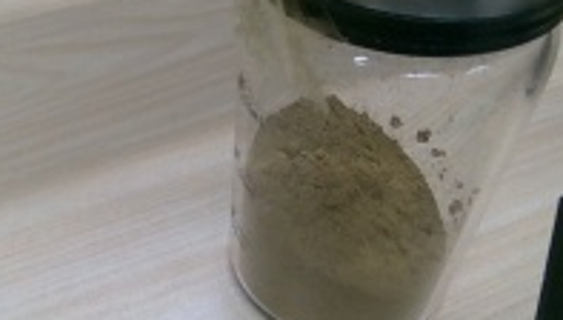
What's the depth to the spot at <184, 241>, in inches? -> 7.6 in
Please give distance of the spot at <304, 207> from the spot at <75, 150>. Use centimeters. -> 10.4 cm
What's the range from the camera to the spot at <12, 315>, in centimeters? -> 17.0 cm
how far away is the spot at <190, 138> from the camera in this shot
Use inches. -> 9.0 in
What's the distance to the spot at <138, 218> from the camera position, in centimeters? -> 19.8 cm
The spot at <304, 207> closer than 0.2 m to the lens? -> Yes
